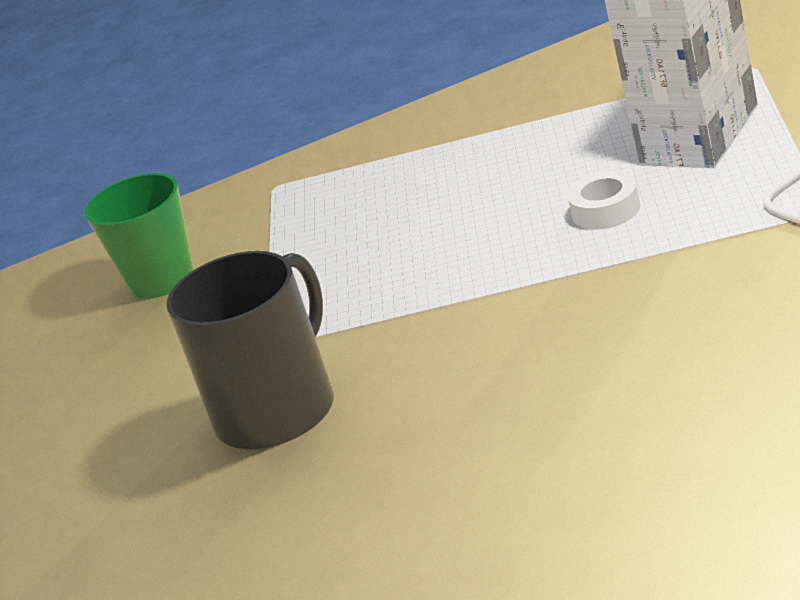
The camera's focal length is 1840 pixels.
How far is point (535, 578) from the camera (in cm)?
106.5
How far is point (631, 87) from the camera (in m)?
1.392
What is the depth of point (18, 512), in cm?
125.5
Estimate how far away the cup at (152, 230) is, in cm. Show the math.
Real size ≈ 6.5 cm
Edge pixels: (110, 256), (182, 213)
Size in pixels = √((182 − 110)² + (256 − 213)²) = 84 px
Distance = focal length × real size / size in pixels = 1840 × 6.5 / 84 = 142.4 cm
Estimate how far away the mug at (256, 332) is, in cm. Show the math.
Real size ≈ 13.4 cm
Edge pixels: (227, 255), (297, 437)
Size in pixels = √((297 − 227)² + (437 − 255)²) = 195 px
Distance = focal length × real size / size in pixels = 1840 × 13.4 / 195 = 126.4 cm
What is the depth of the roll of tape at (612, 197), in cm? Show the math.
Real size ≈ 5.1 cm
Edge pixels: (570, 208), (637, 192)
Size in pixels = √((637 − 570)² + (208 − 192)²) = 69 px
Distance = focal length × real size / size in pixels = 1840 × 5.1 / 69 = 136.0 cm
